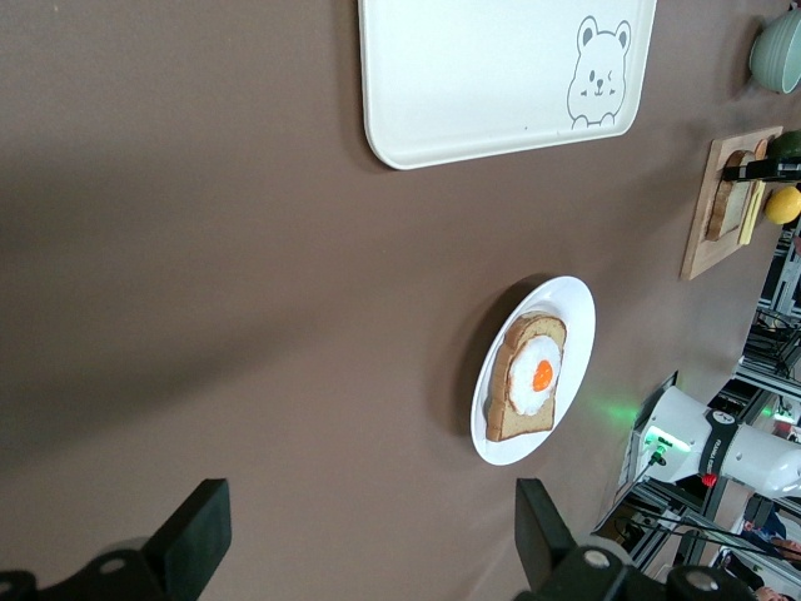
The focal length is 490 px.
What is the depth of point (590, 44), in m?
0.457
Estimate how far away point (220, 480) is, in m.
0.150
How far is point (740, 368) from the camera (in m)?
1.487
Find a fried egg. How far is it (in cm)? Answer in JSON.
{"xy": [535, 368], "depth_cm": 51.2}
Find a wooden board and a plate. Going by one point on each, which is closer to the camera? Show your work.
Wooden board: at (705, 253), depth ≈ 86.9 cm
Plate: at (563, 297), depth ≈ 53.2 cm
Depths: 53.2 < 86.9
Closer to the camera: plate
